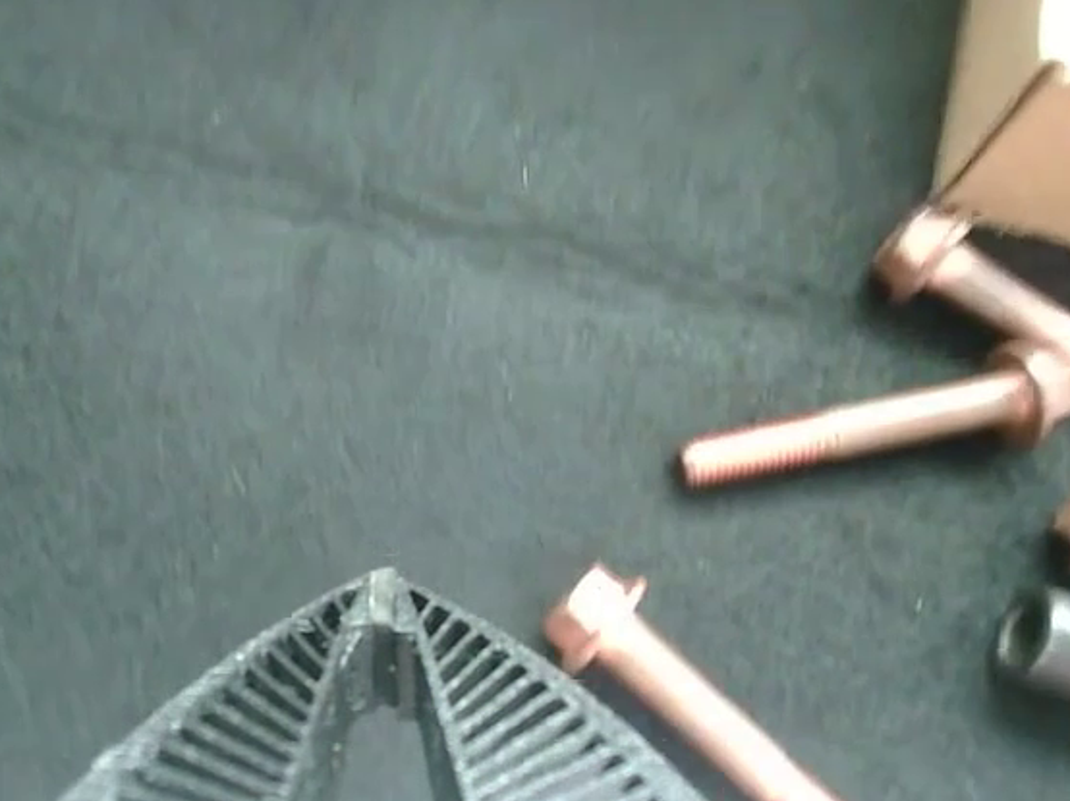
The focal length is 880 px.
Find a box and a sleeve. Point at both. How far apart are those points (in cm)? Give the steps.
Box: pixel (1018, 114), depth ≈ 15.1 cm
Sleeve: pixel (1057, 647), depth ≈ 14.0 cm
Gap in the image plane ≈ 8.9 cm
Depth gap = 15.1 - 14.0 = 1.1 cm
Distance = √(gap in the image plane² + depth gap²) = √(8.9² + 1.1²) = 9.0 cm
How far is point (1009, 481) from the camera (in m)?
0.163
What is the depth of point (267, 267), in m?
0.174
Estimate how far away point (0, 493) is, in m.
0.158
